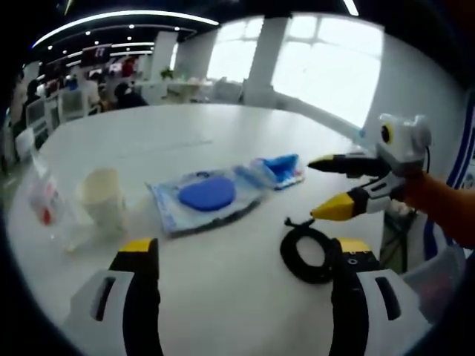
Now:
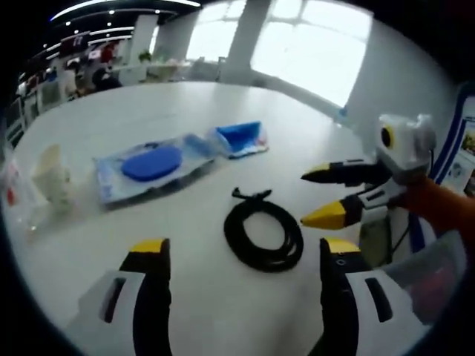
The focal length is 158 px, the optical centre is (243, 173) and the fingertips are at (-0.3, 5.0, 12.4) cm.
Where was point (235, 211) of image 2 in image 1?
[288, 237]
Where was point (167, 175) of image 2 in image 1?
[227, 206]
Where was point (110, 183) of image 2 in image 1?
[169, 211]
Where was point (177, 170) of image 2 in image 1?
[235, 201]
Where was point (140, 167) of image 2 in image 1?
[199, 197]
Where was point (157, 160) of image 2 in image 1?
[214, 191]
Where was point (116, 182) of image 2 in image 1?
[176, 210]
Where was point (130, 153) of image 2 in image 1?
[184, 181]
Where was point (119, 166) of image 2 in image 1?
[177, 194]
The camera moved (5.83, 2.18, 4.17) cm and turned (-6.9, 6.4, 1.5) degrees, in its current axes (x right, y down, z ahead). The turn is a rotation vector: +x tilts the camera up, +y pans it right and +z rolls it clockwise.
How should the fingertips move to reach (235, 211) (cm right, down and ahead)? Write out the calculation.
Same point in image 1: (288, 237)
Lens distortion: too large to triangulate
Depth ~ 20.3 cm
Right of the camera = (x - centre x) * depth / focal length = (235 - 243) * 20.3 / 158 = -1.0 cm
Down from the camera = (y - centre y) * depth / focal length = (211 - 173) * 20.3 / 158 = 4.9 cm
From the fingertips = (right, down, depth) - fingertips = (-1.0, 4.9, 20.3) - (-0.3, 5.0, 12.4) = (-0.7, -0.1, 7.9) cm
Between the fingers? no
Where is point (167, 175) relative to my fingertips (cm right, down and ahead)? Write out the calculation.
Same point in image 1: (227, 206)
Lens distortion: too large to triangulate
Depth ~ 21.8 cm
Right of the camera ~ -11.5 cm
Down from the camera ~ 0.2 cm
From the fingertips = (right, down, depth) - fingertips = (-11.5, 0.2, 21.8) - (-0.3, 5.0, 12.4) = (-11.2, -4.8, 9.4) cm
Between the fingers? no
